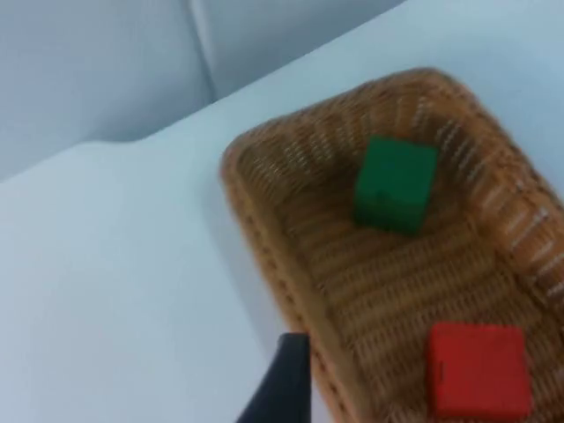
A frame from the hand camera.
If this photo were flipped top-to-bottom, on which side of centre would the red cube located at column 478, row 374 be: right or left?
Right.

Would someone who claims the basket located at column 367, row 290 lies right of the image centre be mistaken?
No.

Where would you grab the green cube located at column 394, row 182, its left or right side, to pull it out toward the nearest side edge of the image?
Right.

